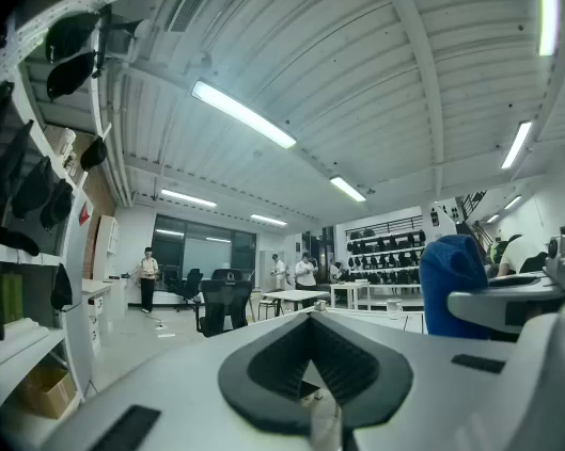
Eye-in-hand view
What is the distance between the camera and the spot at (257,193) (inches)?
148
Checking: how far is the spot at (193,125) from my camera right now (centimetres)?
187
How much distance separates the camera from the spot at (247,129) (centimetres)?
200
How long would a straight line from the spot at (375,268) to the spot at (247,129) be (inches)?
150
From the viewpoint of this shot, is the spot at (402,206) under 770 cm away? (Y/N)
Y
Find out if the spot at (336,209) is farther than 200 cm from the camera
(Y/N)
Y
